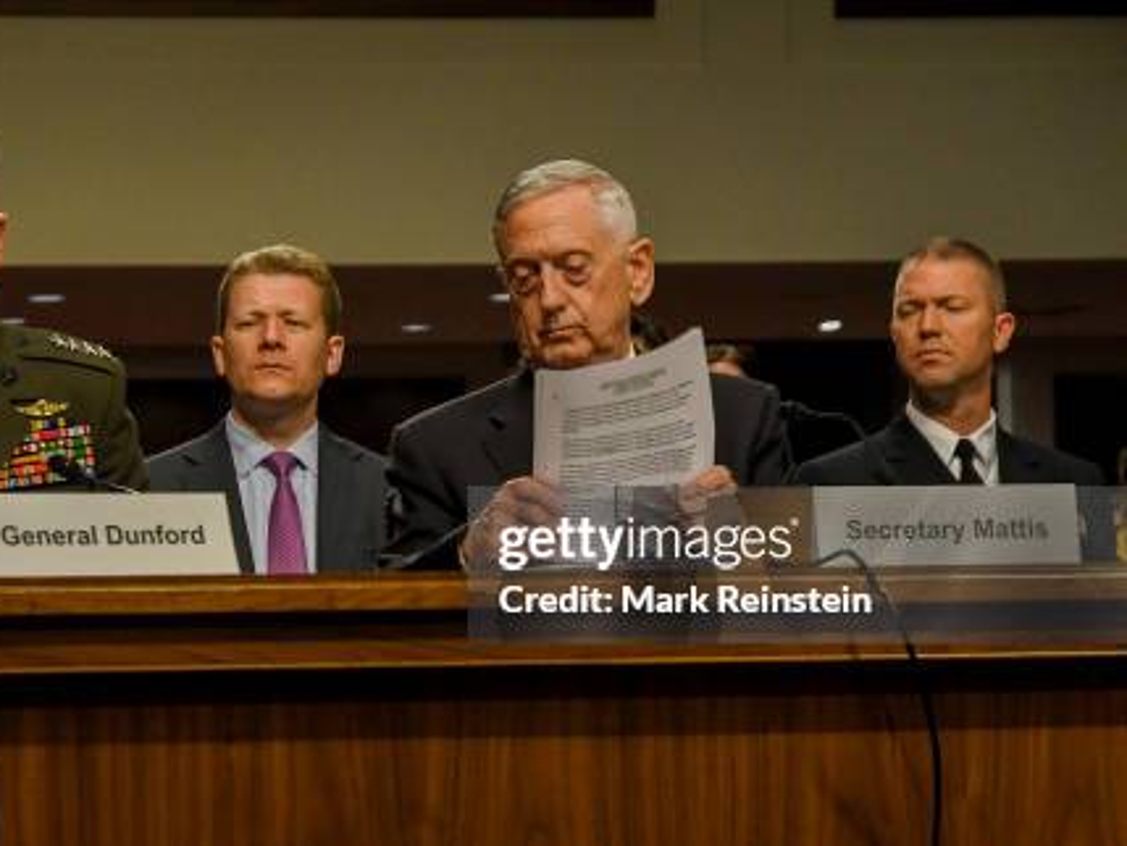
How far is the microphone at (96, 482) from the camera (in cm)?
457.4
